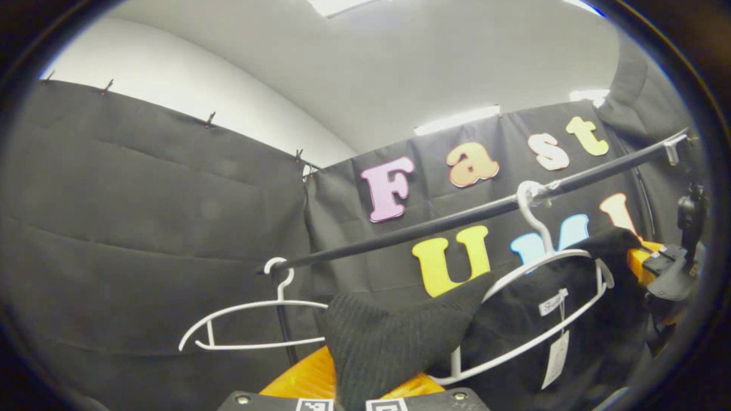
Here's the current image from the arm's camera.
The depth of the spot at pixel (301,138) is 224.2 cm.
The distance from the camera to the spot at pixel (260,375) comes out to 63.9 cm.
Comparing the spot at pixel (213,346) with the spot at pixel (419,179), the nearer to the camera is the spot at pixel (213,346).
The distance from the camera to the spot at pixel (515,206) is 24.9 cm.
